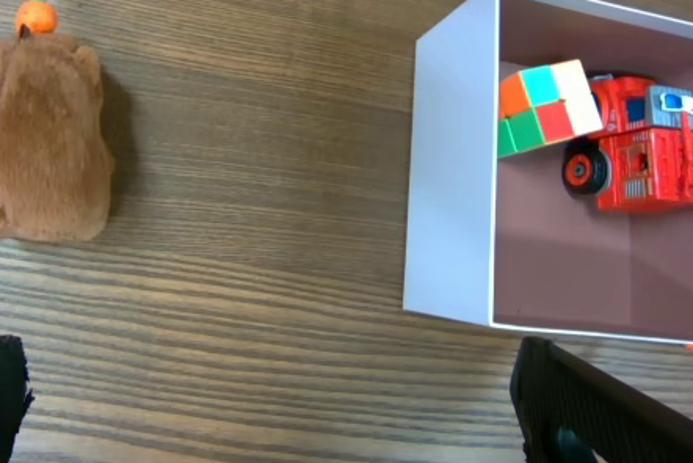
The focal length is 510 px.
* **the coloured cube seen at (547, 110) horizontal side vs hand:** Right
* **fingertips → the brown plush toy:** 169 millimeters
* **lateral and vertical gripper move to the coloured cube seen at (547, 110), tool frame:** 174 millimeters right / 28 millimeters down
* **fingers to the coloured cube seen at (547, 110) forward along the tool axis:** 237 millimeters
